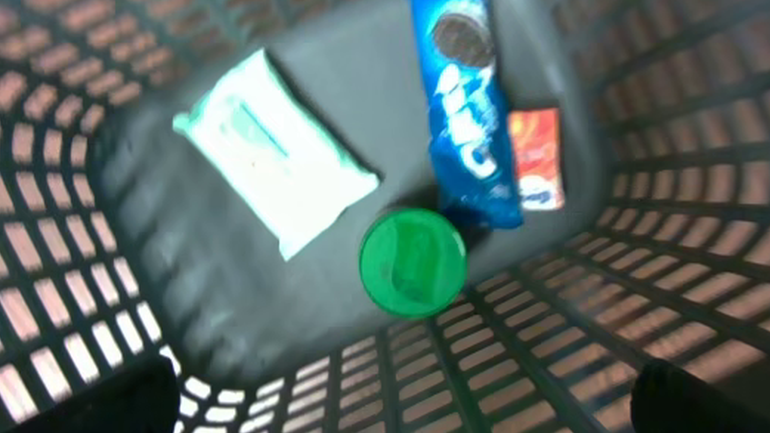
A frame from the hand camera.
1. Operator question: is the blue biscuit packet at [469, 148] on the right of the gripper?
yep
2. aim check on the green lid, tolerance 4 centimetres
nope
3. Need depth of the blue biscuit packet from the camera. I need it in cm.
33.9
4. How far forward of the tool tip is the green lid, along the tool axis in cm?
17.4
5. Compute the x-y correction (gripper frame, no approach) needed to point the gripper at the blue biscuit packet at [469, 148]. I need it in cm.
right: 4.7; down: 3.5
